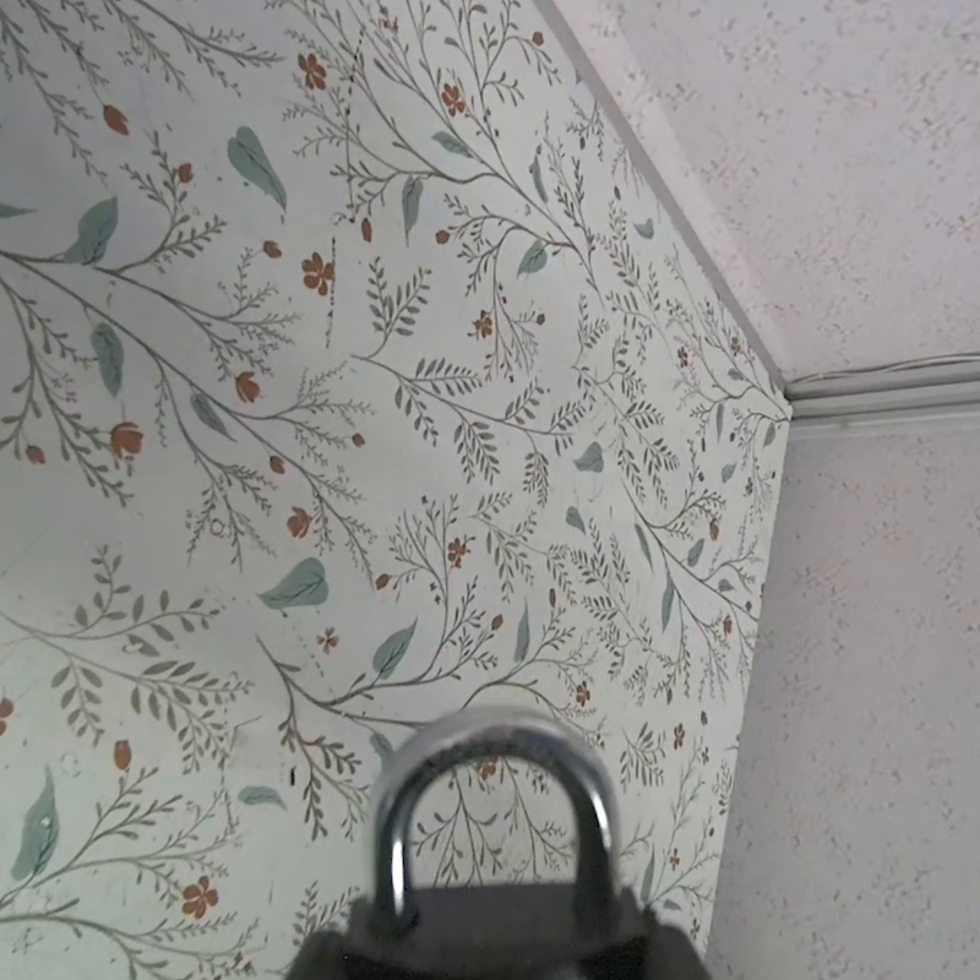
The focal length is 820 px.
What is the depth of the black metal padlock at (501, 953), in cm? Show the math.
Physical size ~ 3.0 cm
Edges: (344, 953), (643, 953)
Size in the image = 643 - 344 = 299 px
Depth = focal length * physical size / size in the image = 820 * 3.0 / 299 = 8.2 cm
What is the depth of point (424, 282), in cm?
40.4
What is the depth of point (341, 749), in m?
0.359
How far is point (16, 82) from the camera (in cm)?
26.5
